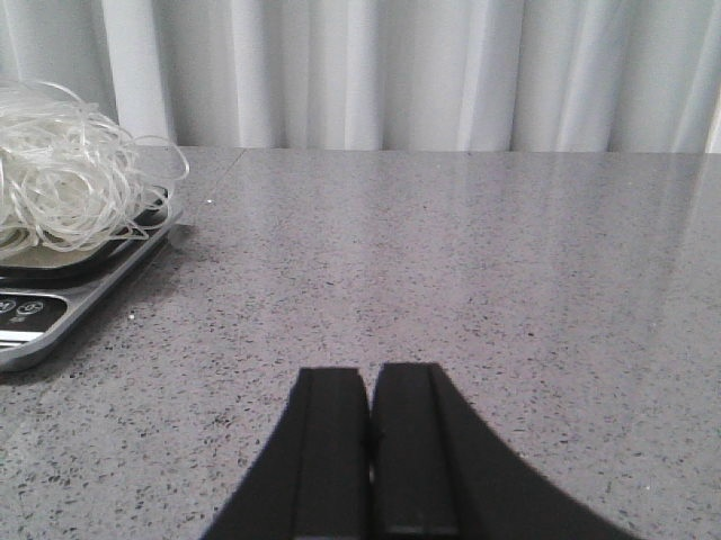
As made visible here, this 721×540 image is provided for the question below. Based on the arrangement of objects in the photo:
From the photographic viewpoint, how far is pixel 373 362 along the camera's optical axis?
0.282 meters

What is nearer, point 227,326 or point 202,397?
point 202,397

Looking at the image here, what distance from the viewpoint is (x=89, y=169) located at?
12.87 inches

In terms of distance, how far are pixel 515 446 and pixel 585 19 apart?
1.825 feet

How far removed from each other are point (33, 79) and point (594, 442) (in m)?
0.705

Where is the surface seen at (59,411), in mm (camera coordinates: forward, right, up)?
(247, -131, -68)

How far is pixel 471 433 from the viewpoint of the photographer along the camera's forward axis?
0.271 feet

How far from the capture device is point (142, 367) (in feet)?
0.905

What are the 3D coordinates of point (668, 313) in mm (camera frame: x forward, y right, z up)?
(330, 184, -33)

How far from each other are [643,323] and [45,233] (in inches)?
13.76

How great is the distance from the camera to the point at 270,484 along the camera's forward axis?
7.4 cm

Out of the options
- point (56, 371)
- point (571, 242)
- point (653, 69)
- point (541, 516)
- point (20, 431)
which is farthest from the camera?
point (653, 69)

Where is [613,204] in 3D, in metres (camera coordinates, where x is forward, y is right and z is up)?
(0.506, 0.232, 0.048)

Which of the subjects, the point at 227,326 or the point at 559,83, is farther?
the point at 559,83

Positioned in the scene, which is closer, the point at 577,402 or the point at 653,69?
the point at 577,402

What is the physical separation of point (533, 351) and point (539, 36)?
48.6cm

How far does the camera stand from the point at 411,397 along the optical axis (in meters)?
0.096

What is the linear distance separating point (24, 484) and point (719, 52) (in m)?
0.766

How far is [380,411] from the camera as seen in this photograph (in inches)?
3.63

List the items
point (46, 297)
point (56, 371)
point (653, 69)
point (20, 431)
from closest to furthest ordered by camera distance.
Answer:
1. point (20, 431)
2. point (56, 371)
3. point (46, 297)
4. point (653, 69)

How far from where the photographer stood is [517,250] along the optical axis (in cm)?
41.2

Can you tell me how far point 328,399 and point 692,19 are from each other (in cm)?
72.7

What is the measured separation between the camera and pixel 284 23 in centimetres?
64.7
